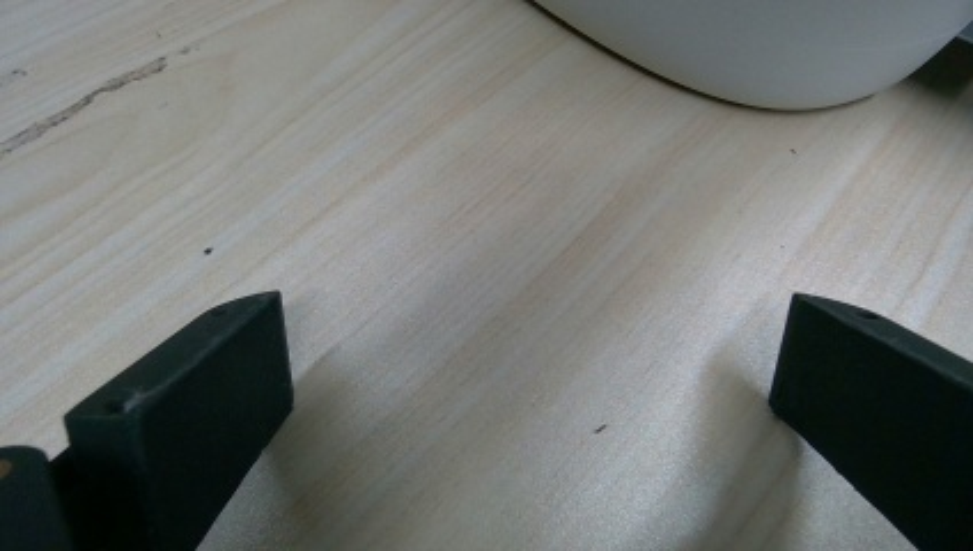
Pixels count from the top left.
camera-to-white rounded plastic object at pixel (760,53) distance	11.5 centimeters.
